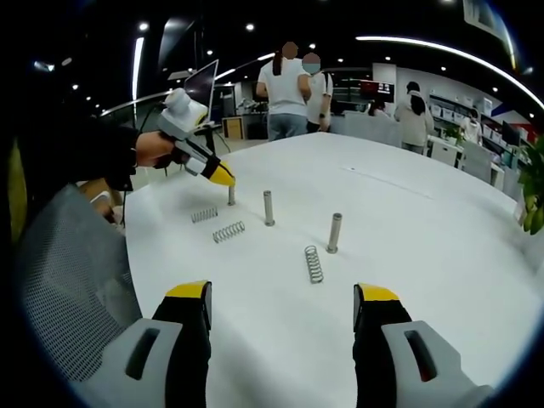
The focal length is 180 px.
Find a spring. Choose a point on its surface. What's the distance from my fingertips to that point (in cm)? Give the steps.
Where the fingertips would meet: at (283, 290), depth: about 12.5 cm
Spring: at (235, 229), depth: about 29.0 cm
Ahead = object depth - fingertip depth = 29.0 - 12.5 = 16.5 cm
Right of the fingertips: about -7.5 cm
Down from the fingertips: about -2.7 cm
Total distance = sqrt(ahead^2 + right^2 + down^2) = sqrt(16.5^2 + (-7.5)^2 + (-2.7)^2) = 18.3 cm
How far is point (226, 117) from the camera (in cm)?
461.5
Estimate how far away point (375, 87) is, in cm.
251.7
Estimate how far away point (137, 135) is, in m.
0.217
